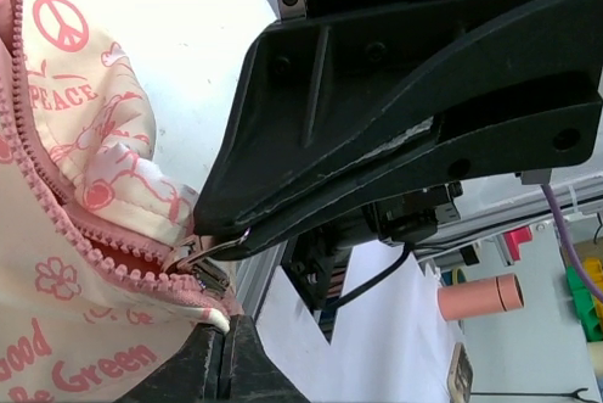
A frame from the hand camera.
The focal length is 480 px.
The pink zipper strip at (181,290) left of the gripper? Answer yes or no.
Yes
